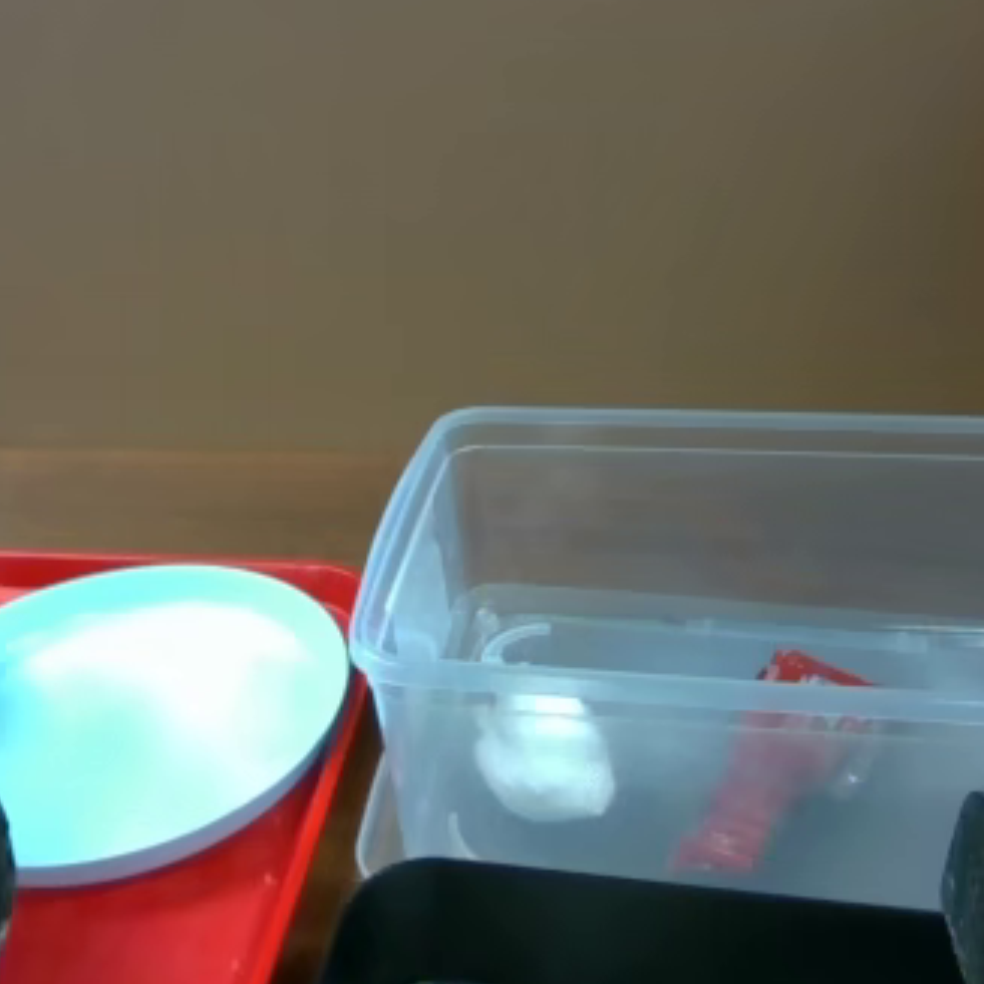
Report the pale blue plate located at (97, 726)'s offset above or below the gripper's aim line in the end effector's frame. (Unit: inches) Down by 7 inches
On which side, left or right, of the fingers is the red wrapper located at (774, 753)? Right
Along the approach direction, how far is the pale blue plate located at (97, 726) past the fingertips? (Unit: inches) 9 inches
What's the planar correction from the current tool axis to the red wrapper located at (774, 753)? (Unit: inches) Right by 3 inches and down by 4 inches
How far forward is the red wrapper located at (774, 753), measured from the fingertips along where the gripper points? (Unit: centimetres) 13 centimetres
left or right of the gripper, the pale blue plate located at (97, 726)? Left
